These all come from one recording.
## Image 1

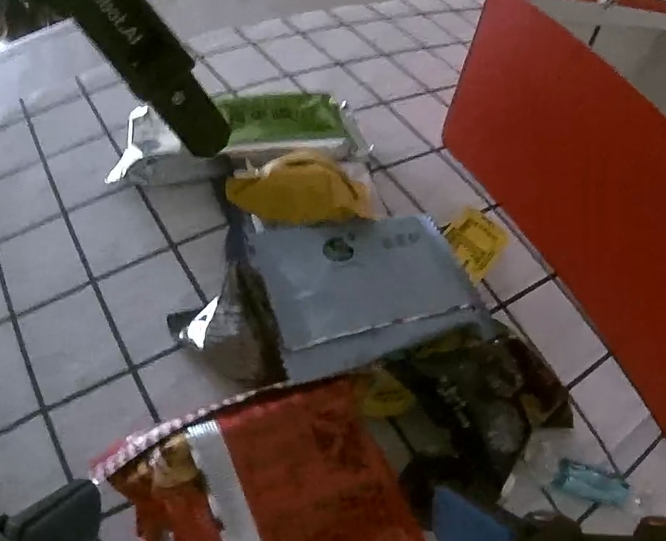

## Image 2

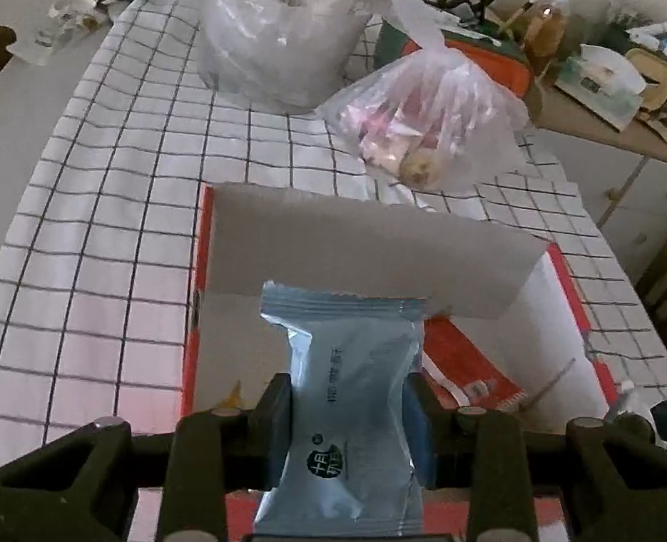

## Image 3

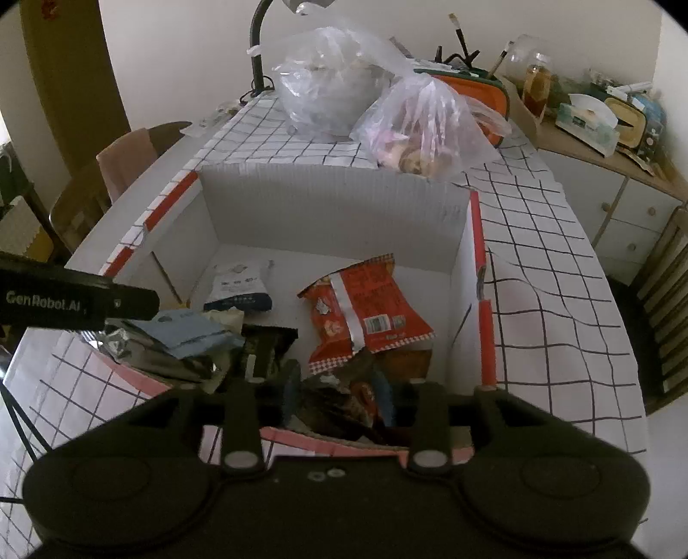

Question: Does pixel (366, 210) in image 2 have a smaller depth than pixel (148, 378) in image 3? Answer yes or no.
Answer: No

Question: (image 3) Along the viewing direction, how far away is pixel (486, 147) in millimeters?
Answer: 374 mm

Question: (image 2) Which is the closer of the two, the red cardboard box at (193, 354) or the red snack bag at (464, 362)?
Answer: The red cardboard box

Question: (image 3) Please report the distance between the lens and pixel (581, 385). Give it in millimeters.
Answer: 228 mm

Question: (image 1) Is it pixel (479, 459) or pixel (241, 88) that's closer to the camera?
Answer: Pixel (479, 459)

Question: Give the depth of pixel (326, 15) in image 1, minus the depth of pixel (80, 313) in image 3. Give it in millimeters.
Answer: 284 mm

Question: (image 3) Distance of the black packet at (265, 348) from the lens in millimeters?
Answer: 243 mm

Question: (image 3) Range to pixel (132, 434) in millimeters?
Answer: 56 mm

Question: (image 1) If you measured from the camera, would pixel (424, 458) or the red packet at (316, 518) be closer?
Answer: The red packet at (316, 518)

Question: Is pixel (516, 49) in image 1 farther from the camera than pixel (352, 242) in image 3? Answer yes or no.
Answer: No

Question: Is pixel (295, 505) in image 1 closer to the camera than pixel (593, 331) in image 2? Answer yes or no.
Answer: Yes

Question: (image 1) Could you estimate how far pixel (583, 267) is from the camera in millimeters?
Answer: 228 mm

